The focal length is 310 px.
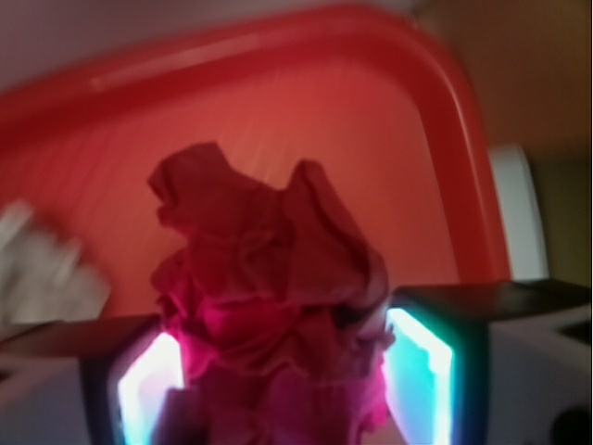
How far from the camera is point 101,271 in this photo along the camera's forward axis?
13.3cm

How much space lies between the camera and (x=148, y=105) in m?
0.129

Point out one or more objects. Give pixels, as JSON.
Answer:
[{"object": "red paper", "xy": [273, 316]}]
